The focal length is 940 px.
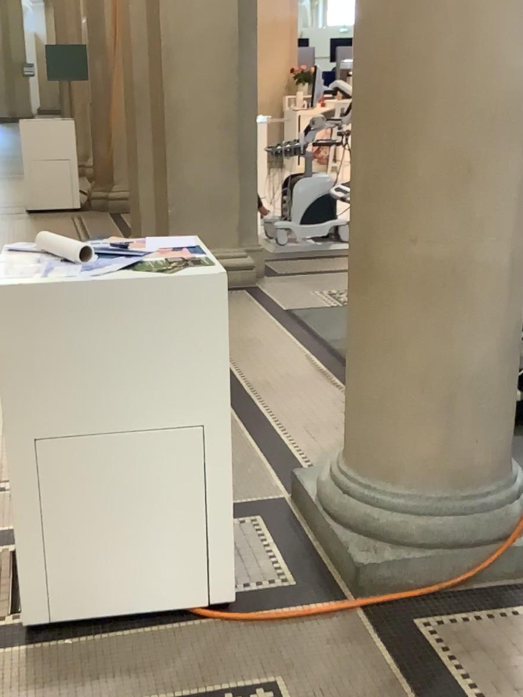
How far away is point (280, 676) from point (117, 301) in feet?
3.44

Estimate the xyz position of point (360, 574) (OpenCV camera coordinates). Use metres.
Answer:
(0.30, 0.68, 2.82)

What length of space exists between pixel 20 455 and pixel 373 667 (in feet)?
3.53

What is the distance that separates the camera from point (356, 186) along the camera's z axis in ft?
8.91

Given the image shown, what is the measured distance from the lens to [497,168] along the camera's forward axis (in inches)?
103

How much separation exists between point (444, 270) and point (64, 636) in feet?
4.80

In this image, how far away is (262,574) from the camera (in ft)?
9.46

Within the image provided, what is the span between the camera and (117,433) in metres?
2.49

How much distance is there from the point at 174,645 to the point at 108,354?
816 millimetres

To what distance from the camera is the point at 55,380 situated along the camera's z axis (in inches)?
95.1

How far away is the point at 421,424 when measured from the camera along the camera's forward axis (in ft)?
9.21

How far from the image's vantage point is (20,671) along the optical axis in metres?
2.42

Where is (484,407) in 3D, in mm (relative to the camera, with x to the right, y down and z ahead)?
(662, 175, 2824)

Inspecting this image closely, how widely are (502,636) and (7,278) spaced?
5.37ft

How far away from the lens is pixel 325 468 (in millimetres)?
3059

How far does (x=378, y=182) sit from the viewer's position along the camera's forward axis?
2.67 metres

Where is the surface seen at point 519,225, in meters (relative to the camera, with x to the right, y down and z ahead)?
(0.73, -0.35, 2.72)
